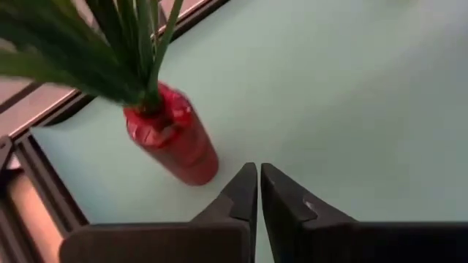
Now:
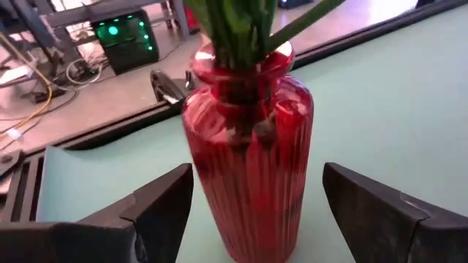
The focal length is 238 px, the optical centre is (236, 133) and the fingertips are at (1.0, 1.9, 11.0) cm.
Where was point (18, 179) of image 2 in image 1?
[24, 157]
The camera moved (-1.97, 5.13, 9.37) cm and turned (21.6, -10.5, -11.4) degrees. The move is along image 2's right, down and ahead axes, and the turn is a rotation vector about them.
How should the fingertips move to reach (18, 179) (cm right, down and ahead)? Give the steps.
Same point in image 1: (24, 157)
Lens distortion: small
With the camera's turn undone = (24, 157) rotated by (-21.6, 10.5, 11.4) degrees = (71, 207)
Disparity in x = 71 - 18 = 53 px
Pixels from centre = 71 - 236 = -165 px
Depth = (focal length * move right - pixels from centre * move ahead) / disparity = (238 * (-1.97) - (-165) * 9.37) / 53 = (-468.86 - (-1546.05)) / 53 = 1077.19 / 53 = 20.3 cm
Right of the camera: about -18.9 cm
Down from the camera: about 4.0 cm
From the fingertips = (right, down, depth) - fingertips = (-18.9, 4.0, 20.3) - (1.0, 1.9, 11.0) = (-19.9, 2.1, 9.3) cm
Is that point where the fingertips would close? no
